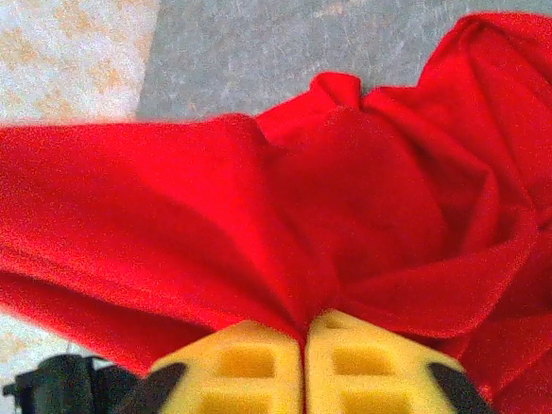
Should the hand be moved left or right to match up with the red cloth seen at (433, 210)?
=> Right
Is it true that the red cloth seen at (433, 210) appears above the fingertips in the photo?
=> Yes
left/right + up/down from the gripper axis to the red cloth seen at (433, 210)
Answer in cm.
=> Right by 6.6 centimetres / down by 2.5 centimetres
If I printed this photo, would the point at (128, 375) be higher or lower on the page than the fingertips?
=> Lower
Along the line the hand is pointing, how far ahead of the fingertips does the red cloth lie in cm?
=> About 10.0 centimetres
